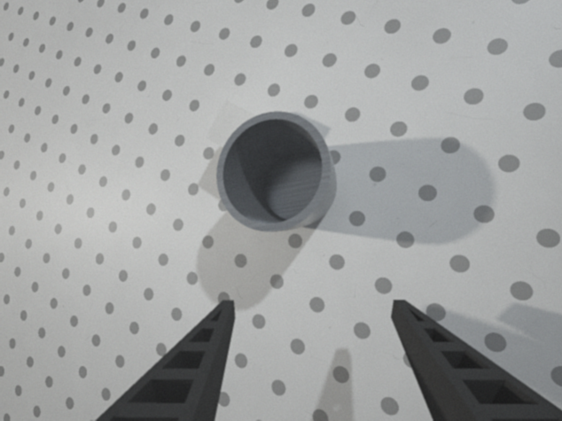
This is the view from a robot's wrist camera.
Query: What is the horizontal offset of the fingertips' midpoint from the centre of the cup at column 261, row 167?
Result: 0.060 m
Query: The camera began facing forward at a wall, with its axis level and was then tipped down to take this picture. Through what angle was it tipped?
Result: 70 degrees
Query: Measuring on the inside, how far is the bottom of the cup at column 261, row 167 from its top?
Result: 0.041 m
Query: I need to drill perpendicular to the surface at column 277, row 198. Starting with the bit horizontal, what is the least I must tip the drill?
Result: 90 degrees
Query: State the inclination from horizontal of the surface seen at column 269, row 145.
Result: 85 degrees
